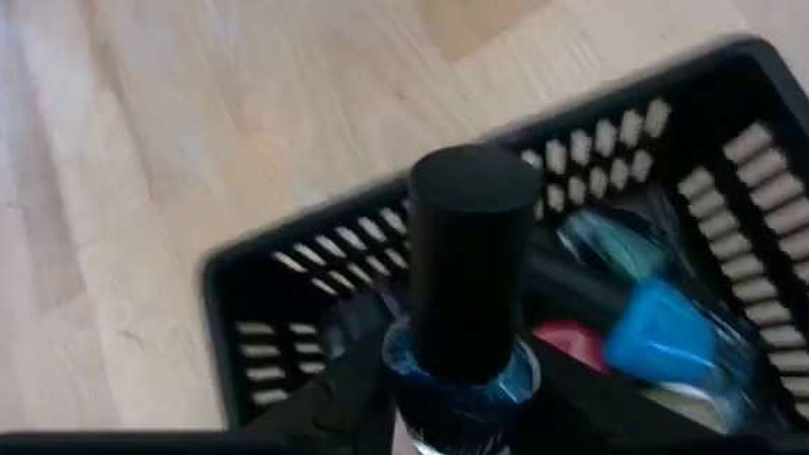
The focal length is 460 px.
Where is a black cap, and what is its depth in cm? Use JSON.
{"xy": [475, 184], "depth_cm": 6.3}
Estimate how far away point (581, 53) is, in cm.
17.3
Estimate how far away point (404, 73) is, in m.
0.191
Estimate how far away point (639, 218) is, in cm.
14.9
